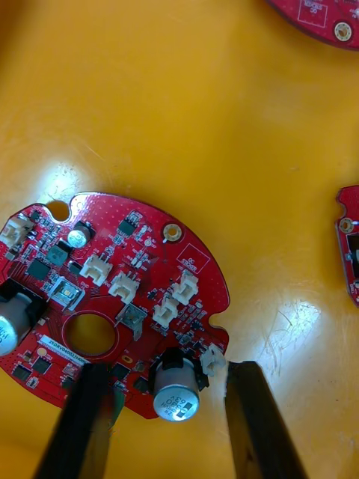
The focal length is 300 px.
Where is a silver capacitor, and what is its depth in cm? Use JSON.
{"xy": [14, 322], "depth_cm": 9.1}
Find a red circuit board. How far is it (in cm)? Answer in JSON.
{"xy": [160, 263], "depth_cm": 10.1}
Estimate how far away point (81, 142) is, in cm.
10.5
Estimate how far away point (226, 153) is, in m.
0.111
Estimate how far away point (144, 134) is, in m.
0.107
